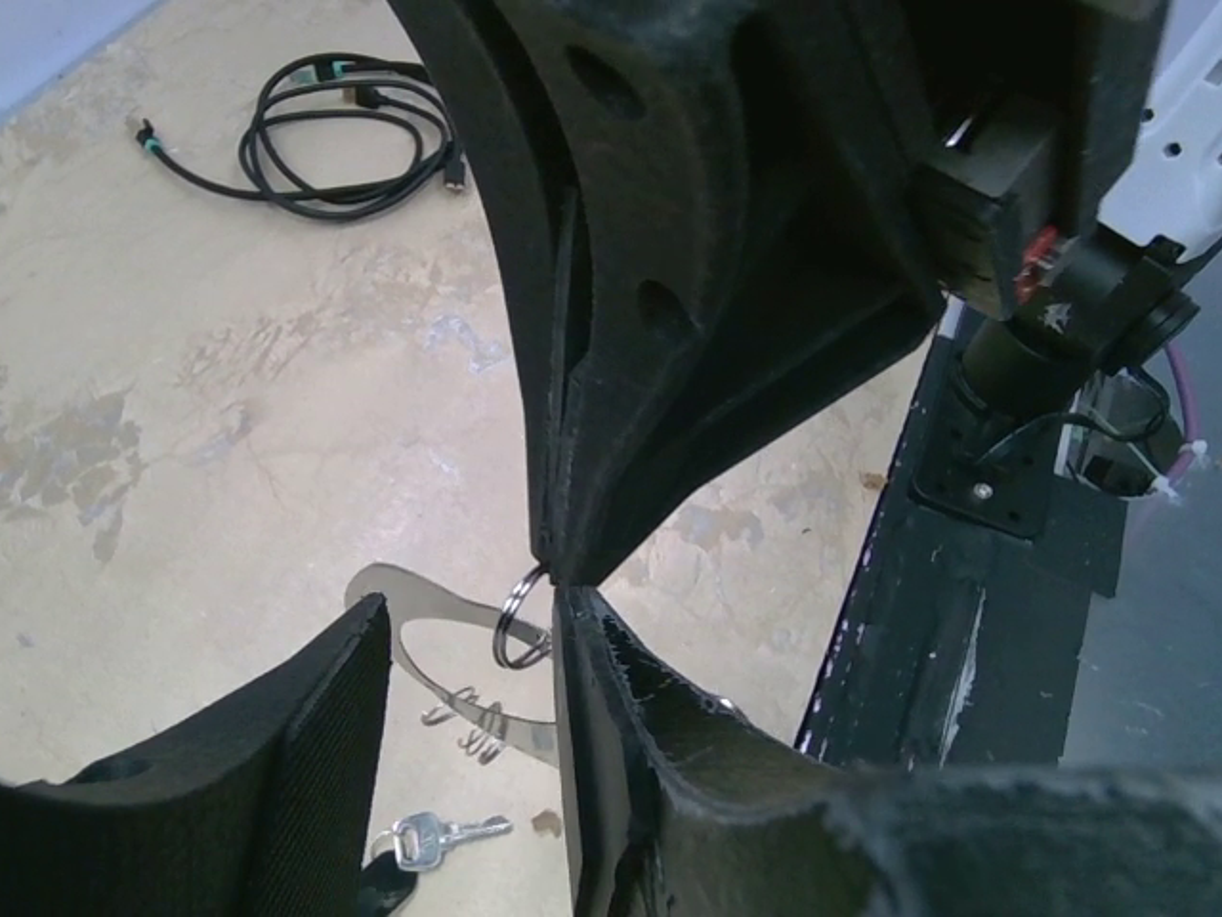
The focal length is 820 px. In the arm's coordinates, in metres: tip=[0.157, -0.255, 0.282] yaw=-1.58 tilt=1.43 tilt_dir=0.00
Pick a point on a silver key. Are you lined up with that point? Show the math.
Silver key: at (426, 835)
Where the gripper would land, going straight down: (522, 848)
Error right in the image ≈ -0.043 m
Error up in the image ≈ 0.005 m
Image right, in the arm's axes = (cos(yaw), sin(yaw)) = (cos(-1.58), sin(-1.58)) = (-0.009, -1.000)
Image up, in the arm's axes = (-sin(yaw), cos(yaw)) = (1.000, -0.009)
Move = error right × image right + error up × image up = -0.043 × (-0.009, -1.000) + 0.005 × (1.000, -0.009) = (0.005, 0.043) m
Target = tip + move = (0.157, -0.255) + (0.005, 0.043) = (0.162, -0.212) m
Length of the move = √(0.005² + 0.043²) = 0.043 m
Lined up (within 0.02 m)? 0.043 ≥ 0.02, so no
